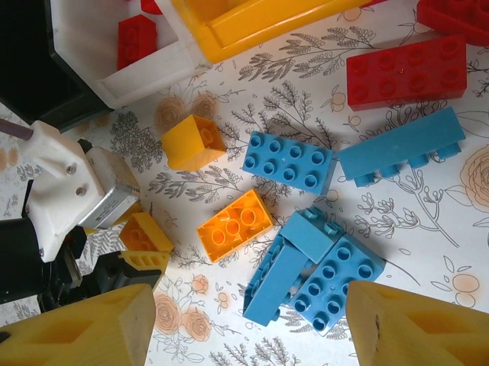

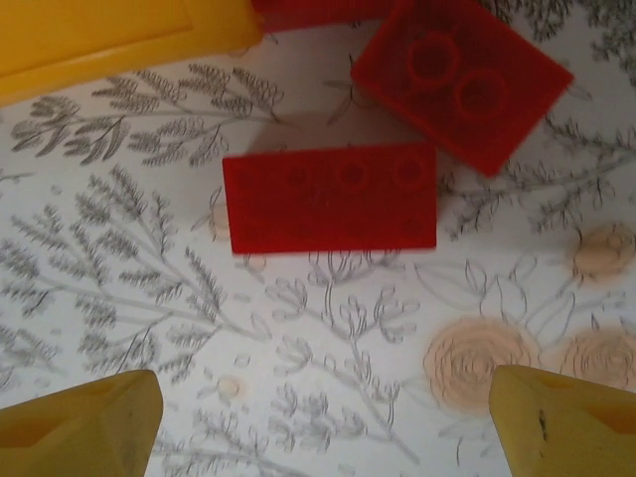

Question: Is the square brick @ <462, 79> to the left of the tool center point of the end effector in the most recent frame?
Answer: No

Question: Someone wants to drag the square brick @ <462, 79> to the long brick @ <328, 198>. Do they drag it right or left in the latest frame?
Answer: Left

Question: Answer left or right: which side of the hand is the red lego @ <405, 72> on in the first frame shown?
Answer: Right

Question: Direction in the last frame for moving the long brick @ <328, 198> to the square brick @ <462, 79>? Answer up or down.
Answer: Up

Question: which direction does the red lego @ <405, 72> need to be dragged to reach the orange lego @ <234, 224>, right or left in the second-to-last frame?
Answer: Left

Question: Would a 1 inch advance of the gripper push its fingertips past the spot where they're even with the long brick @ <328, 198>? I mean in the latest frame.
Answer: No

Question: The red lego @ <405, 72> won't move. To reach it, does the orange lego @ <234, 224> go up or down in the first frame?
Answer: Up

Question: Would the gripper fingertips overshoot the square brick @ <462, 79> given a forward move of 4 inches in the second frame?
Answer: Yes

